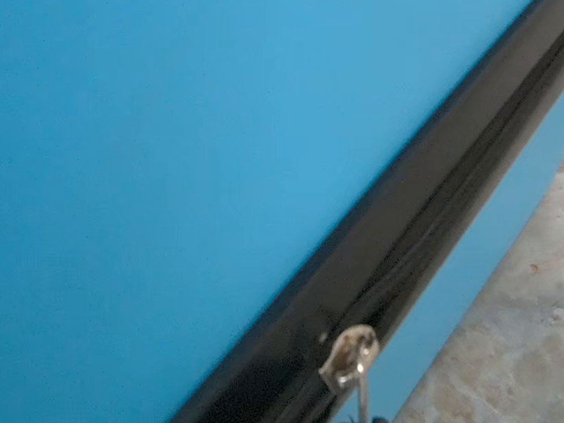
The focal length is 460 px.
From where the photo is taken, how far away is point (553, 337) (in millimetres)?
172

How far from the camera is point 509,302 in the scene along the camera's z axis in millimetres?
185

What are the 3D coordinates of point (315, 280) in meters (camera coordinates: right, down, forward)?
(0.006, 0.011, 0.083)

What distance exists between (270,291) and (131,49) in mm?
45

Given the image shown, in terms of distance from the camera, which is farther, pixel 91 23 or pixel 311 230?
pixel 311 230

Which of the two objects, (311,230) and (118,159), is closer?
(118,159)

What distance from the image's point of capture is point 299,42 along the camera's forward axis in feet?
0.199

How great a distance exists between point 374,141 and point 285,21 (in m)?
0.029

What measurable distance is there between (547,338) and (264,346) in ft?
0.465

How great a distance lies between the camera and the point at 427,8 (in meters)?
0.074

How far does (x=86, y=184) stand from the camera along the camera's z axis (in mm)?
55

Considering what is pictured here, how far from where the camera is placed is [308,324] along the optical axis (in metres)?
0.087

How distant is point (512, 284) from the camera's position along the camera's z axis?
188 mm

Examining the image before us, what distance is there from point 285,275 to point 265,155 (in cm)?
2.4

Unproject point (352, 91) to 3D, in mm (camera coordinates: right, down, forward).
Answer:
(11, -17, 71)

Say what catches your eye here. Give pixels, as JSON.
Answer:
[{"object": "silver slider", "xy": [350, 355]}, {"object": "black zipper track", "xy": [463, 182]}]

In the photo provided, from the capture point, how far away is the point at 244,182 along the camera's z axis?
0.217 feet
